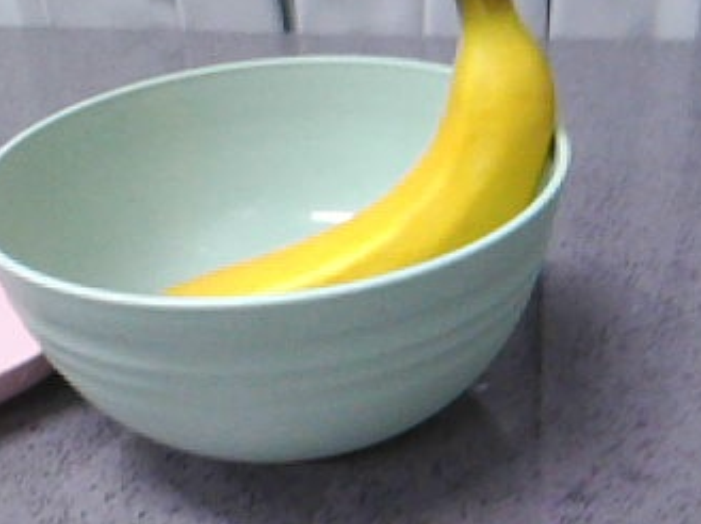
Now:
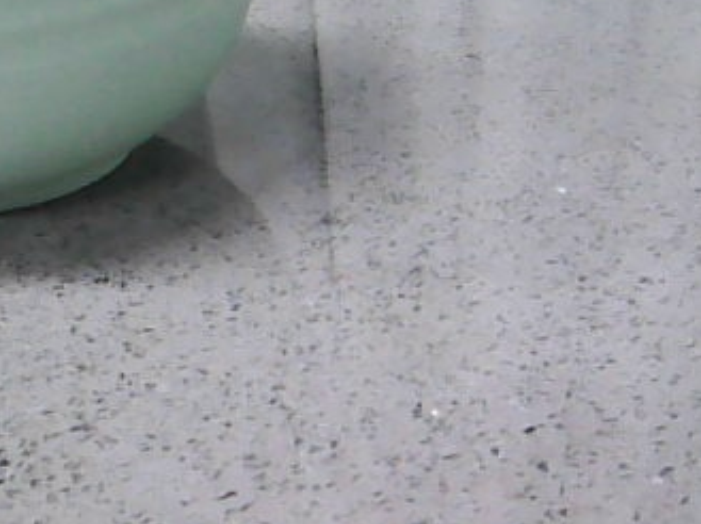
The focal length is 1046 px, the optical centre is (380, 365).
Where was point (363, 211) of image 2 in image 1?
[603, 489]
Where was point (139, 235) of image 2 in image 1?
[420, 495]
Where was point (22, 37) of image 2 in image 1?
[360, 379]
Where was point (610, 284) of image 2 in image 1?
out of view
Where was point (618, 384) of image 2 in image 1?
out of view
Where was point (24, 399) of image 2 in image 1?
out of view
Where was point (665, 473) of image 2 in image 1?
out of view
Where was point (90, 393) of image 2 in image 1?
out of view
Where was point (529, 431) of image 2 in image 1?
out of view
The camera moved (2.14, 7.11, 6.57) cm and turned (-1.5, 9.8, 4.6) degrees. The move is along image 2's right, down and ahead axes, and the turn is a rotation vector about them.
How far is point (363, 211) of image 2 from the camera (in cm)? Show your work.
In image 1: (603, 489)
Lens distortion: small
Without the rotation = (603, 489) rotated by (1.5, -9.8, -4.6) degrees = (429, 448)
Parallax in y = 448 - 211 = 237 px
Pixels from centre = 448 - 365 = 83 px
Depth = (focal length * move down - pixels from centre * move ahead) / parallax = (1046 * 7.11 - 83 * 6.57) / 237 = (7437.06 - 545.31) / 237 = 6891.75 / 237 = 29.1 cm
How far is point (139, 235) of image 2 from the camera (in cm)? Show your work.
In image 1: (420, 495)
Lens distortion: small
Without the rotation = (420, 495) rotated by (1.5, -9.8, -4.6) degrees = (250, 472)
Parallax in y = 472 - 235 = 237 px
Pixels from centre = 472 - 365 = 107 px
Depth = (focal length * move down - pixels from centre * move ahead) / parallax = (1046 * 7.11 - 107 * 6.57) / 237 = (7437.06 - 702.99) / 237 = 6734.07 / 237 = 28.4 cm
